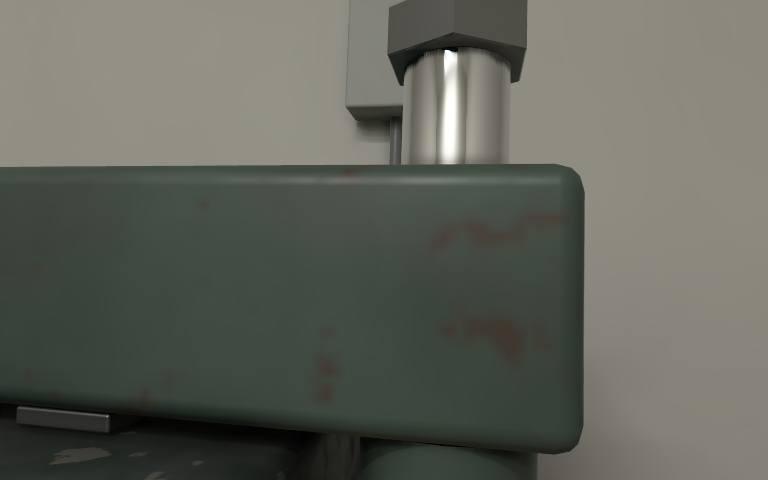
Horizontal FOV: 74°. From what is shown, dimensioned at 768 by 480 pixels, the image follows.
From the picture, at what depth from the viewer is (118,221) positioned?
0.895 feet

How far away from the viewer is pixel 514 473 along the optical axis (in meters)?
0.249

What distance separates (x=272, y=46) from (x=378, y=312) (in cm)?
85.7

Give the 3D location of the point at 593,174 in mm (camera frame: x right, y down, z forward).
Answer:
(349, -109, 844)

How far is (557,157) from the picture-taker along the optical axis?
2.811 feet

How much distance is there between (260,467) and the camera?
0.241 m

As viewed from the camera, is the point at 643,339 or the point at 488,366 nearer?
the point at 488,366

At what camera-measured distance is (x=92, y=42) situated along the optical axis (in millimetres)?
1043

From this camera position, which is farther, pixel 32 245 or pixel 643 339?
pixel 643 339

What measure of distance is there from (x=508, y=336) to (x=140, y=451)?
191 mm

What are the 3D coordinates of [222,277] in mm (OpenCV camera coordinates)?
(-83, 19, 259)

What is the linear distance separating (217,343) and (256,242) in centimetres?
5.5

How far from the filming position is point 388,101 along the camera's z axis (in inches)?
32.87

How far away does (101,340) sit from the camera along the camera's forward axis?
269mm

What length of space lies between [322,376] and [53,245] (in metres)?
0.168

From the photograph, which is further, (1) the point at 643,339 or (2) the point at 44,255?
(1) the point at 643,339

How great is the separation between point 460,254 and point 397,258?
0.099ft

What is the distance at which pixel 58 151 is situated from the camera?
1.036 metres

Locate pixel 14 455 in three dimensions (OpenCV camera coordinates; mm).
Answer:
(-177, 103, 243)

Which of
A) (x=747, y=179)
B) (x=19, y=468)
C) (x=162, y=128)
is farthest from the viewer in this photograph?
(x=162, y=128)

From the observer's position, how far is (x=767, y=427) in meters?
0.768

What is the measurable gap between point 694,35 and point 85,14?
1.158 m

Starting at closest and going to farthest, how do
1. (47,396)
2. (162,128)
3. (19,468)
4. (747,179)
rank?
(19,468) → (47,396) → (747,179) → (162,128)
